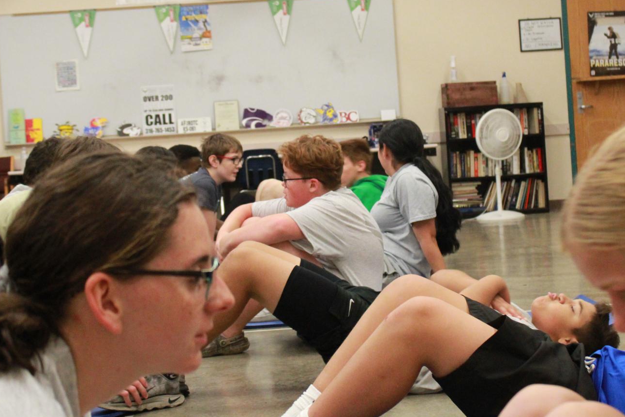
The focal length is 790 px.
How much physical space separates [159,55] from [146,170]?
795cm

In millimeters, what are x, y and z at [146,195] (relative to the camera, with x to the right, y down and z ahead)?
(-202, -17, 967)

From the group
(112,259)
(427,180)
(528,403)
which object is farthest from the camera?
(427,180)

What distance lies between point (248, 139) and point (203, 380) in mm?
5598

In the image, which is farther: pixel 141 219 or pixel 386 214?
pixel 386 214

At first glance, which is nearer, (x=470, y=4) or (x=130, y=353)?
(x=130, y=353)

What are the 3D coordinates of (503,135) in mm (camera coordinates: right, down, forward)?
(1932, -740, 7908)

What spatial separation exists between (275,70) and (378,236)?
570cm

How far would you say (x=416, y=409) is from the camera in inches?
111

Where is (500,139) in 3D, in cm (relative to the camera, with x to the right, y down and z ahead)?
(190, -70, 791)

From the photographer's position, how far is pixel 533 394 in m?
1.38

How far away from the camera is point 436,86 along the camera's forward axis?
8.86 meters

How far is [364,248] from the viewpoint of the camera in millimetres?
3194

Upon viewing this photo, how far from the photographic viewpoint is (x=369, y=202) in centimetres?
437

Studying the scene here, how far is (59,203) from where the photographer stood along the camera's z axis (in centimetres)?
95

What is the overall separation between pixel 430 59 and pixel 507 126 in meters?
1.43

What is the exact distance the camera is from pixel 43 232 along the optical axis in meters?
0.94

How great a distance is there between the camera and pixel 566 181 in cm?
900

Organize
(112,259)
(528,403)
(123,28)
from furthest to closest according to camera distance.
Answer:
(123,28), (528,403), (112,259)

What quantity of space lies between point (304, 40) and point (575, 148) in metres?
3.35

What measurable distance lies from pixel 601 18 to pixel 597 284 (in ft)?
28.1

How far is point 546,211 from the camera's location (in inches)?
347
